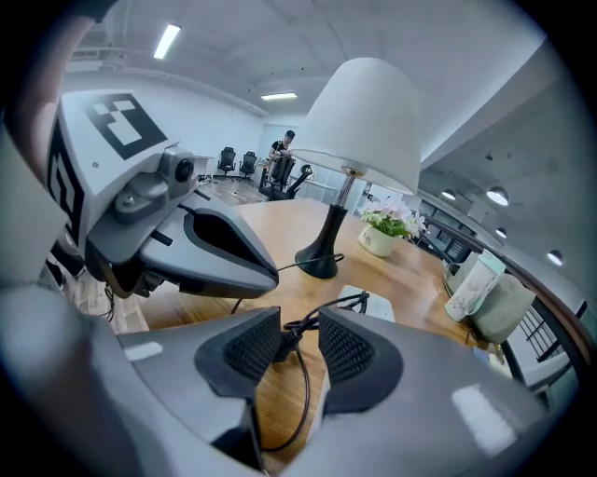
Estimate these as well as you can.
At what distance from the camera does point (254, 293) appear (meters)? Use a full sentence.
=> The z-distance from the camera to point (254, 293) is 0.101 m.
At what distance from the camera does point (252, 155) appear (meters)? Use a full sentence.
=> The z-distance from the camera to point (252, 155) is 4.596 m.
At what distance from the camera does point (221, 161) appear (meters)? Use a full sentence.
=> The z-distance from the camera to point (221, 161) is 3.968 m.
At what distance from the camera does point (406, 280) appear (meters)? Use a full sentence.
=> The z-distance from the camera to point (406, 280) is 0.343 m.
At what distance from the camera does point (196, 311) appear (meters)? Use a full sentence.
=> The z-distance from the camera to point (196, 311) is 0.142 m.
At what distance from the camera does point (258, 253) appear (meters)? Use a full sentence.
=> The z-distance from the camera to point (258, 253) is 0.119 m.
